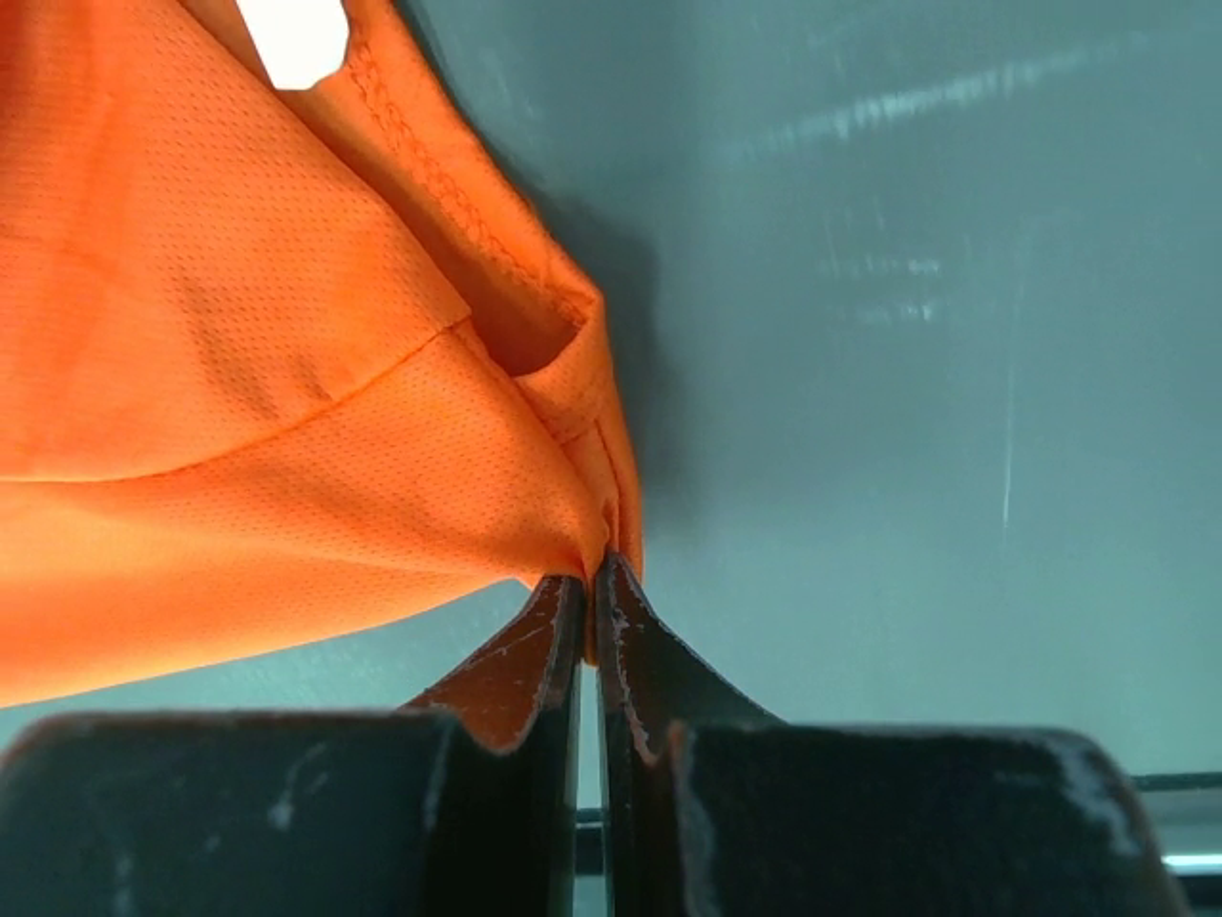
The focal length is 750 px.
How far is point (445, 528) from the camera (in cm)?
14.2
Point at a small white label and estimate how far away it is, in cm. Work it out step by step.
Pixel: (298, 37)
Opposite edges: (254, 44), (346, 44)
Size in the image = 346 - 254 = 92 px
Physical size ≈ 1.4 cm
Depth = focal length * physical size / size in the image = 750 * 1.4 / 92 = 11.4 cm
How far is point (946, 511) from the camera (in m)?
0.15
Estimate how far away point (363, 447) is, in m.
0.14
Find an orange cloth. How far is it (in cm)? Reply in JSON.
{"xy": [312, 402], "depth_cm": 13.7}
